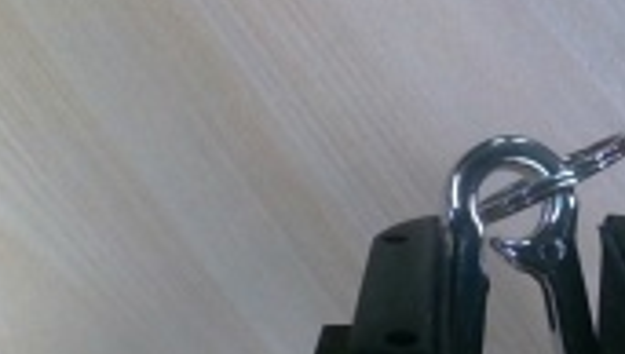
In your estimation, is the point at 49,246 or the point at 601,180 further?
the point at 49,246

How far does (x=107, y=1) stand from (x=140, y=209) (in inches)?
1.83

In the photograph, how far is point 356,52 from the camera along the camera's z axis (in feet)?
0.578

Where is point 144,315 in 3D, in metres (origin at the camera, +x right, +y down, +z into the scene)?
(-0.037, 0.032, 0.187)

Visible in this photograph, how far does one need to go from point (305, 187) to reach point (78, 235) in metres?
0.053

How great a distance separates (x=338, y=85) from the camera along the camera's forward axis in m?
0.177

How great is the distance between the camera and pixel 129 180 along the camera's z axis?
0.187 m

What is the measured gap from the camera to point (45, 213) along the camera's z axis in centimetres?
19.1

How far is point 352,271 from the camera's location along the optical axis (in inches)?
6.94

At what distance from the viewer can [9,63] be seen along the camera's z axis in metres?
0.194

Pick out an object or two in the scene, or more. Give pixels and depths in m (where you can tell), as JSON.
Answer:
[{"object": "metal clip", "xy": [520, 337], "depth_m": 0.168}, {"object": "small ring", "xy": [586, 155]}]

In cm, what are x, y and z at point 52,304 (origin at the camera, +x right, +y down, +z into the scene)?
(-5.8, 3.0, 19.1)

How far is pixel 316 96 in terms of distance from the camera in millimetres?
178

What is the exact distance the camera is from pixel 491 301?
170 millimetres

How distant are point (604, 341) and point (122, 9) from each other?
13.4 cm

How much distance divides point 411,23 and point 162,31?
0.181 feet
